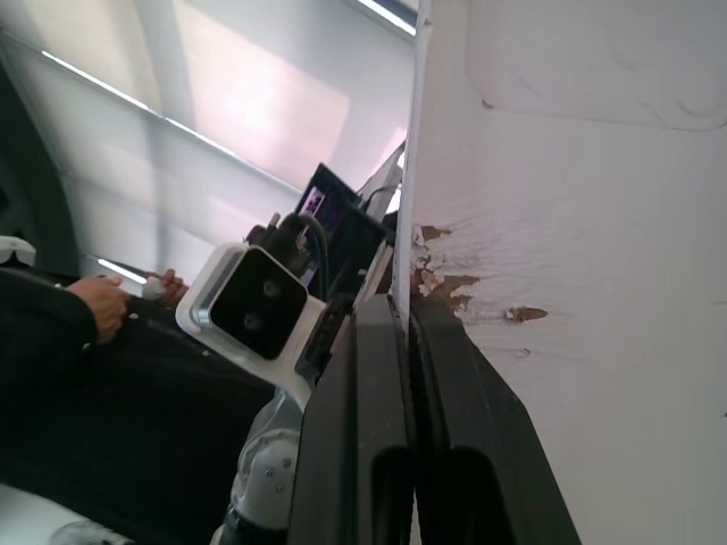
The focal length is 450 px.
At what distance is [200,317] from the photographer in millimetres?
191

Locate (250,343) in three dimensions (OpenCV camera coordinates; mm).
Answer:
(-49, 33, 204)

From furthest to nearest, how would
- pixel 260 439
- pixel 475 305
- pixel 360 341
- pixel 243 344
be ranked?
pixel 260 439, pixel 243 344, pixel 475 305, pixel 360 341

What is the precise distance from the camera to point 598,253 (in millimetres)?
135

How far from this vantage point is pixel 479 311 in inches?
4.67

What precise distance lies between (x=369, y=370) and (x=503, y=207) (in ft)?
0.262

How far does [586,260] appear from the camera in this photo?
133mm

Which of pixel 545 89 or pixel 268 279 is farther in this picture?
pixel 268 279

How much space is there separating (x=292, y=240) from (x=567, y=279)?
5.41 inches

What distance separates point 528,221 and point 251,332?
0.130 metres

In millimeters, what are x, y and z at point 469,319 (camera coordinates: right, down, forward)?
(29, 12, 117)

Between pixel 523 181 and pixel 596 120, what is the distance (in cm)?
3.7

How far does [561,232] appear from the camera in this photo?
0.437 feet

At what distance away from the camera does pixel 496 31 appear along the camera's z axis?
0.142m

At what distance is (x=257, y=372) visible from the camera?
20.7cm

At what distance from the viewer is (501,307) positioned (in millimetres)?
122

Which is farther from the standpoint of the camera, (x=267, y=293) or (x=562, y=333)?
(x=267, y=293)

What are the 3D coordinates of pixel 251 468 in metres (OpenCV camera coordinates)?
(-0.066, 0.123, 0.280)

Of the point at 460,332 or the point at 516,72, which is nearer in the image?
the point at 460,332

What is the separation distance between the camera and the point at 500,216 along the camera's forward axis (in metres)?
0.129

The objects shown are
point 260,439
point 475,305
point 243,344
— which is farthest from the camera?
point 260,439

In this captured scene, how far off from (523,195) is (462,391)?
0.084 m

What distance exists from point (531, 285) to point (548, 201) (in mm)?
28
